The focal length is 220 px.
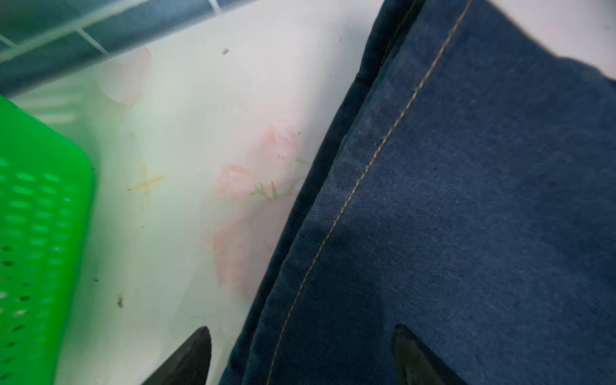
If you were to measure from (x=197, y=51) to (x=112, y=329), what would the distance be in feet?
0.660

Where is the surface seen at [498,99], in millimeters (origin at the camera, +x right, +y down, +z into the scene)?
(92, -48, 100)

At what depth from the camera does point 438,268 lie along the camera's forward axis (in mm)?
98

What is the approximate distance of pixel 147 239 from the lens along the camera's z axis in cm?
15.2

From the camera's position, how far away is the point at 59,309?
14.1 cm

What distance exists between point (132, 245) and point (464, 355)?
20.5cm

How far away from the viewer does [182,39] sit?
0.178 metres

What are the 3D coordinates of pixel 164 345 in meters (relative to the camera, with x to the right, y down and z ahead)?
(-0.085, 0.079, 0.136)

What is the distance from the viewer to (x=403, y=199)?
3.93 inches

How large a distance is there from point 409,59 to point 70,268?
0.236 meters

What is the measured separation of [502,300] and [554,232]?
36mm

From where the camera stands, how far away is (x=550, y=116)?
98 millimetres

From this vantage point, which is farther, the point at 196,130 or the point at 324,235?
the point at 196,130

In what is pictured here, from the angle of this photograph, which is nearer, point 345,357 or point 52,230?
point 345,357

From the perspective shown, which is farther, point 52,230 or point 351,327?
point 52,230

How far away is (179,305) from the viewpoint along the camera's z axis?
13.9cm

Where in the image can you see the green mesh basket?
(33,233)

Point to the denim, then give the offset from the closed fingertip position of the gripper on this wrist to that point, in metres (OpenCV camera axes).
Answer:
(466,200), offset (0.076, -0.055, 0.003)

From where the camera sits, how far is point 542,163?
97 millimetres
